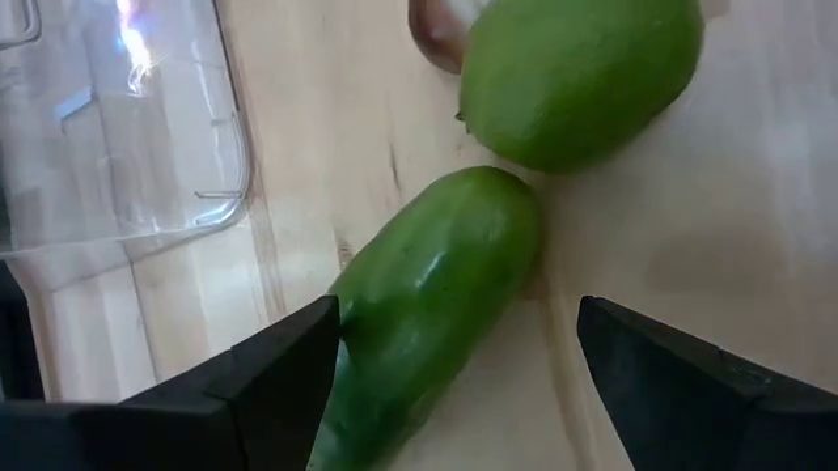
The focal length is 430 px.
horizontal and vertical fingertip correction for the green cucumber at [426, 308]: left by 9 mm and up by 3 mm
